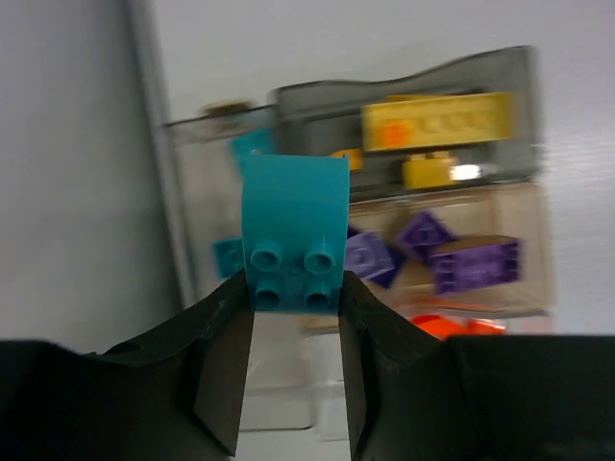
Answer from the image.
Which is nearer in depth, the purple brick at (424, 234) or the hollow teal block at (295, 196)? I'd say the hollow teal block.
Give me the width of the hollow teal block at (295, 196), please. I'd estimate 3.1 centimeters.
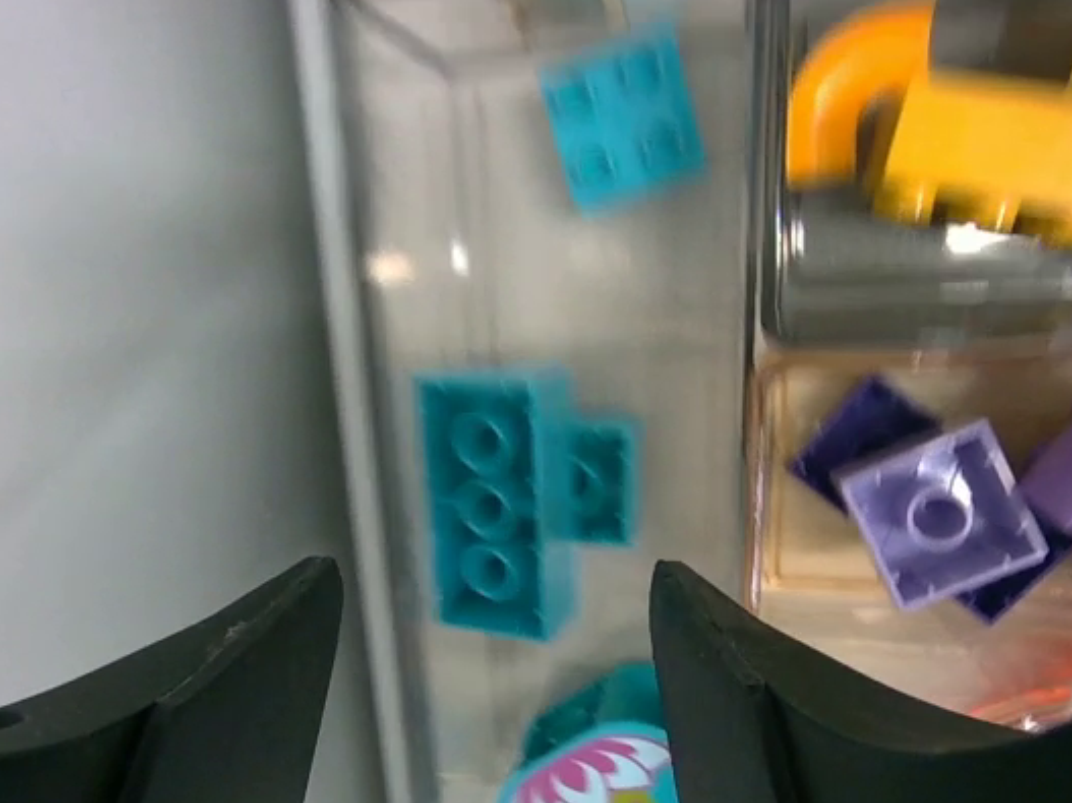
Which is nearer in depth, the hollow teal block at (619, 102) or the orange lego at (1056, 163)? I'd say the orange lego.
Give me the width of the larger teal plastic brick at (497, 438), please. I'd estimate 3.5 centimeters.
